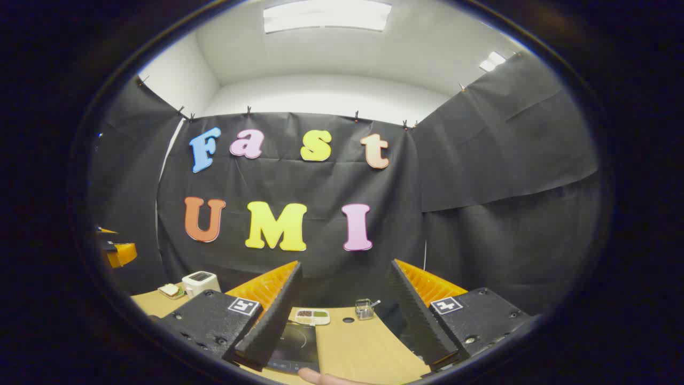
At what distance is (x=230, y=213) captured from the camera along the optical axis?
866 mm

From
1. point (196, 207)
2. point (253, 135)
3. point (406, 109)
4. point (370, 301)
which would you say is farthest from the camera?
point (406, 109)

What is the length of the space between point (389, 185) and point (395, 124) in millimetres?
622

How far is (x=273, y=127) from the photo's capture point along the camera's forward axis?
1.047m

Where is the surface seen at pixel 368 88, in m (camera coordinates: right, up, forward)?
(0.305, 1.448, 1.655)

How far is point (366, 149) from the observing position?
3.665 feet

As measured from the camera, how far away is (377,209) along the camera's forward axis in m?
1.009

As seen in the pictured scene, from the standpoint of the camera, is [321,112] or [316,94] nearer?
[321,112]

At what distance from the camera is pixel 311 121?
3.670ft

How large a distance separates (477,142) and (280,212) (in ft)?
3.788

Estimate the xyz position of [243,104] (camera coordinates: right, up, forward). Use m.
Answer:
(-1.077, 1.120, 1.370)

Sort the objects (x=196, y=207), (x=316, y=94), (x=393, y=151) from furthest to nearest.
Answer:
(x=316, y=94) > (x=393, y=151) > (x=196, y=207)

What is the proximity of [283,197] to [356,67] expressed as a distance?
2.118 m

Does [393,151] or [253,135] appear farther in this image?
[393,151]

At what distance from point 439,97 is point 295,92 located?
212.1 centimetres

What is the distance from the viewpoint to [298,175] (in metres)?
1.010

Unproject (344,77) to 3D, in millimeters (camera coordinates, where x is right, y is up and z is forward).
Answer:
(14, 1663, 1658)

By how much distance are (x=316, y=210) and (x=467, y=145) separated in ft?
3.096

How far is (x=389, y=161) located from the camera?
3.666 ft

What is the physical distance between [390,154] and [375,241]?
0.668m

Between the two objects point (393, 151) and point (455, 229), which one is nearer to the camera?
point (455, 229)

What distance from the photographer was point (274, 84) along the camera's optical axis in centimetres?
150.4

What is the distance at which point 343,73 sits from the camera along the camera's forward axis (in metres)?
1.746
